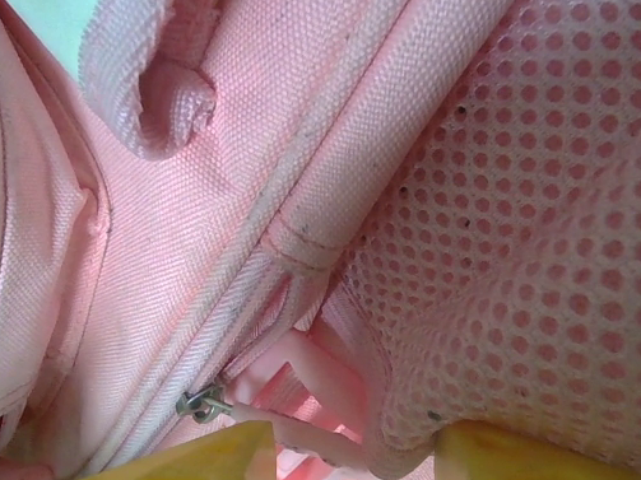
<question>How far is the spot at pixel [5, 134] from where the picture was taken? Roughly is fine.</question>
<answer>4in.</answer>
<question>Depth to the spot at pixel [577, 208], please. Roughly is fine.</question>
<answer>3in.</answer>
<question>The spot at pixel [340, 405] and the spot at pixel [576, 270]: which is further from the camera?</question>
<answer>The spot at pixel [340, 405].</answer>
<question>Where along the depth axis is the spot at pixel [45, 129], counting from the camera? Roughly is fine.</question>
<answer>4in.</answer>
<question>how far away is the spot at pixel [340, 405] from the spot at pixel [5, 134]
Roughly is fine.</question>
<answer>3in.</answer>
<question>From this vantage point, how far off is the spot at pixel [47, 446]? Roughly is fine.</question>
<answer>6in.</answer>
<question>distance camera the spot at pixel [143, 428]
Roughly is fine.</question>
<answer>5in.</answer>
